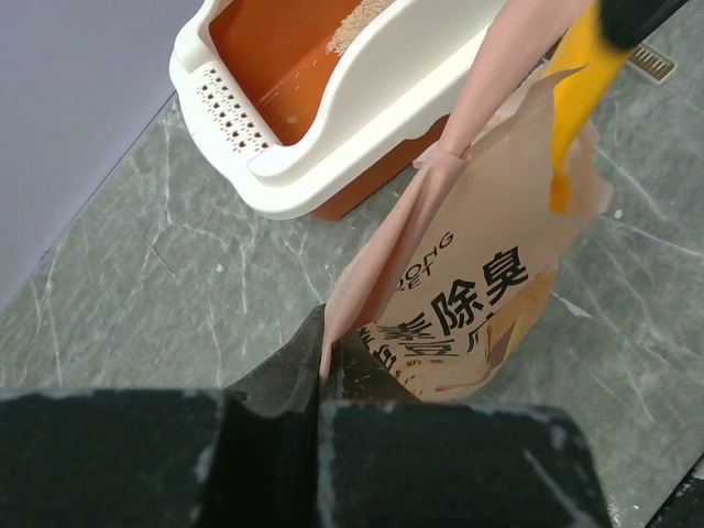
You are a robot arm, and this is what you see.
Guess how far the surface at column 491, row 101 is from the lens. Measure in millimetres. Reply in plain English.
That's 107 mm.

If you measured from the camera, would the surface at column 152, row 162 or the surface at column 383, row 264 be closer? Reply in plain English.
The surface at column 383, row 264 is closer.

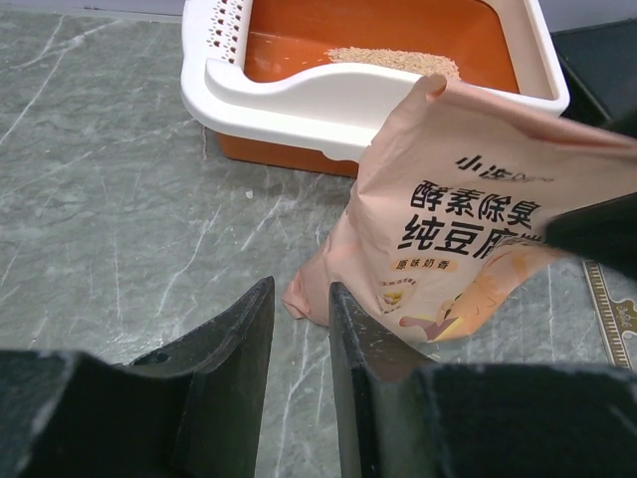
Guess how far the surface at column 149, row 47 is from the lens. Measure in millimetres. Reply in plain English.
That's 495 mm.

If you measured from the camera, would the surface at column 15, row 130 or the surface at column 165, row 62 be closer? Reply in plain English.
The surface at column 15, row 130 is closer.

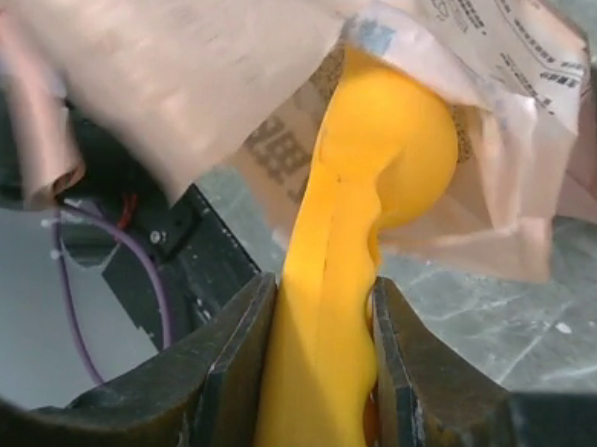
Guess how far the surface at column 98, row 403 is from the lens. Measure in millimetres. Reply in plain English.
That's 74 mm.

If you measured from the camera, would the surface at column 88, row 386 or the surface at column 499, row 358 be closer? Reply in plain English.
The surface at column 499, row 358 is closer.

